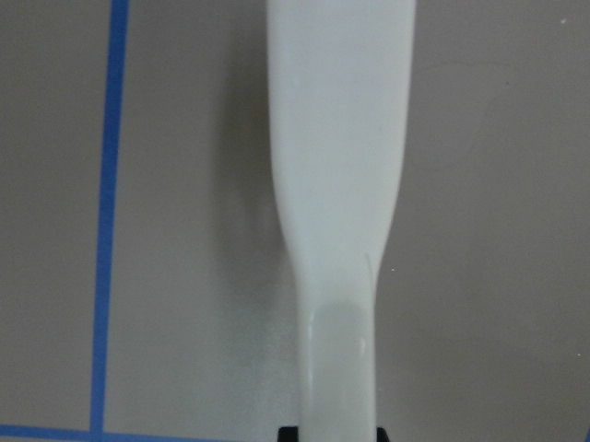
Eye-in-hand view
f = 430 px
Operator: Tell me how far into the scene the point at <131, 366> sits, measured from the camera. Tell me briefly.
Robot: Estimated at 0.31 meters.
Operator: From the camera, how far is the point at <182, 345>? Answer in a sentence.
Robot: That's 0.31 meters.
Operator: Looking at this photo, what's the depth of the point at <184, 402>? Answer in a sentence.
Robot: Its depth is about 0.32 meters.
Operator: How far away does the point at <88, 70> sit from the point where this was shot? Tell me briefly.
Robot: Maybe 0.26 meters.
Operator: From where this photo was taken, how far away is the point at <101, 225>? Tell me briefly.
Robot: Estimated at 0.28 meters.
Operator: Find the depth of the point at <250, 359>. Answer in a sentence.
Robot: That's 0.32 meters.
Operator: Where along the depth axis is the point at <533, 230>, counting from the camera? Tell me briefly.
Robot: Close to 0.31 meters.
Operator: If you measured straight from the point at <184, 402> to the point at <88, 70> with a ruler, what would you get? Tell me briefly.
Robot: Roughly 0.24 meters.
